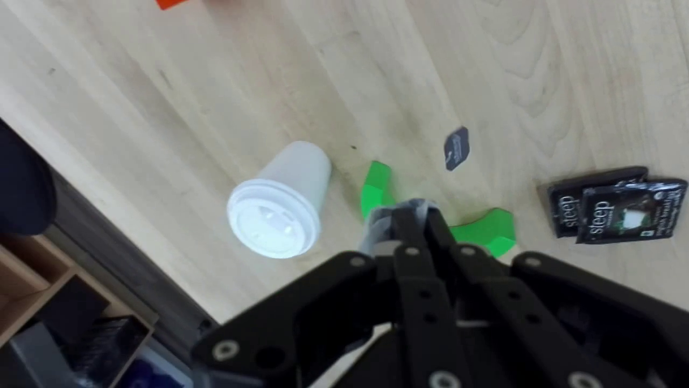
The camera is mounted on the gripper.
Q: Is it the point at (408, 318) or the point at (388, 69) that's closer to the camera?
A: The point at (408, 318)
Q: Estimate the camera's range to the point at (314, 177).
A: 34cm
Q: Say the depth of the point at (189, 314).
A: 239cm
